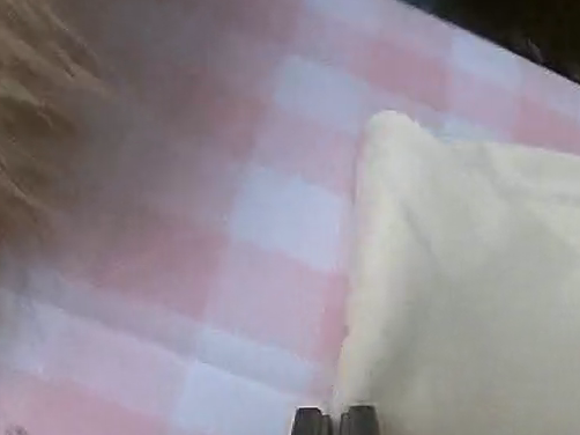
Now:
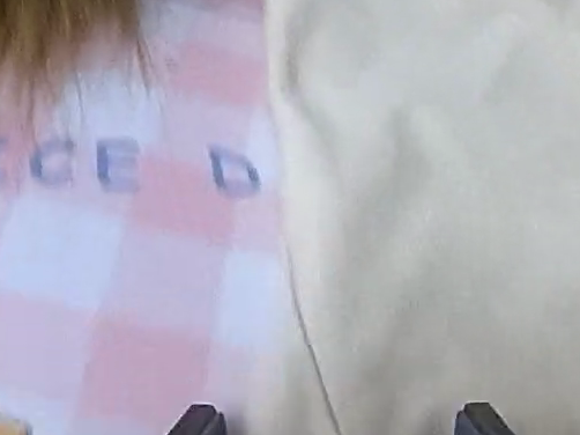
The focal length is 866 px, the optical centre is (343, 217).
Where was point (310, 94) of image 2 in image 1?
out of view
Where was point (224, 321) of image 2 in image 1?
out of view
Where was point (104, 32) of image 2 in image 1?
out of view
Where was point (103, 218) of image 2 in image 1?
out of view
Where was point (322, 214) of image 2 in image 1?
out of view
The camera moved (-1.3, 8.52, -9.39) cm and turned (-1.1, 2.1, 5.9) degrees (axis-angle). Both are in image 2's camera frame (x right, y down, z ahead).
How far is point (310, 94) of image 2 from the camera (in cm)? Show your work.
Match in image 1: out of view, so can't triangulate
Estimated depth ≈ 24.6 cm
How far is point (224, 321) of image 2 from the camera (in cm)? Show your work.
Match in image 1: out of view, so can't triangulate
Estimated depth ≈ 18.5 cm
